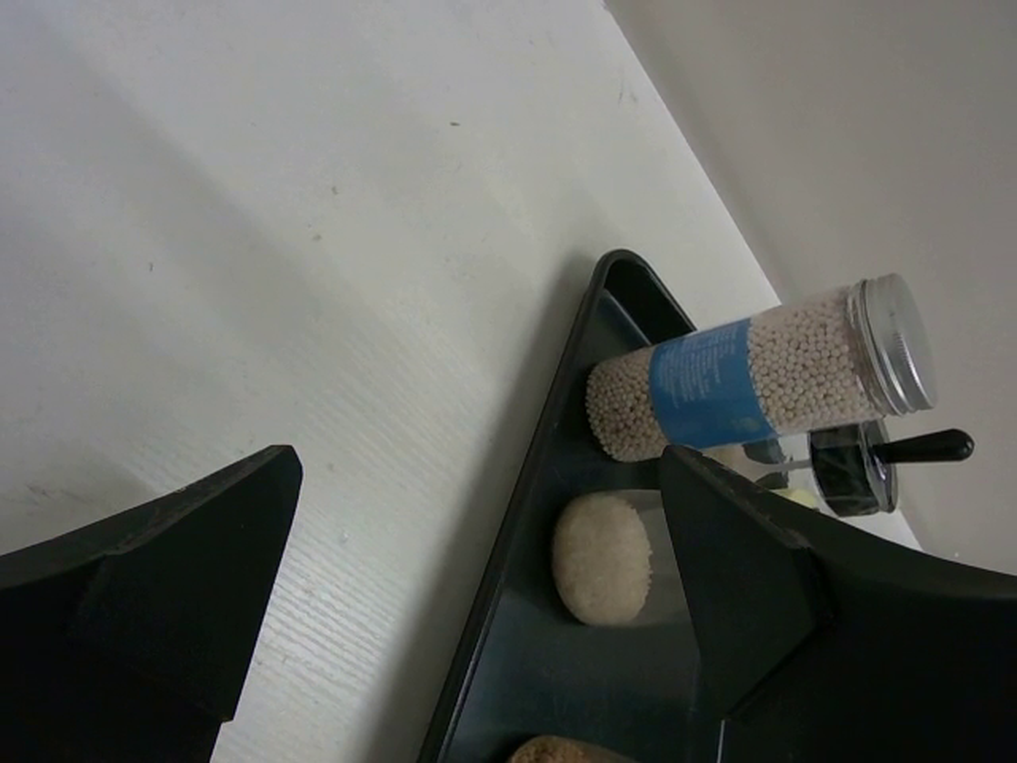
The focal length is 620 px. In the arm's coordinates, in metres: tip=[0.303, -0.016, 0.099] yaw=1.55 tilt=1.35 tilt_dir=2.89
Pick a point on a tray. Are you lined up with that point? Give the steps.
Tray: pixel (531, 671)
Where the gripper would land if lowered straight down: (293, 506)
Offset right in the image ≈ 0.116 m
Offset up in the image ≈ -0.055 m
Image right, in the arm's axes = (cos(yaw), sin(yaw)) = (cos(1.55), sin(1.55)) = (0.021, 1.000)
Image up, in the arm's axes = (-sin(yaw), cos(yaw)) = (-1.000, 0.021)
Move = offset right · image right + offset up · image up = 0.116 · (0.021, 1.000) + (-0.055) · (-1.000, 0.021) = (0.057, 0.115) m
New position = tip + move = (0.303, -0.016) + (0.057, 0.115) = (0.360, 0.099) m
Length of the move = √(0.057² + 0.115²) = 0.128 m
Lined up (within 0.02 m)? 0.128 ≥ 0.02, so no
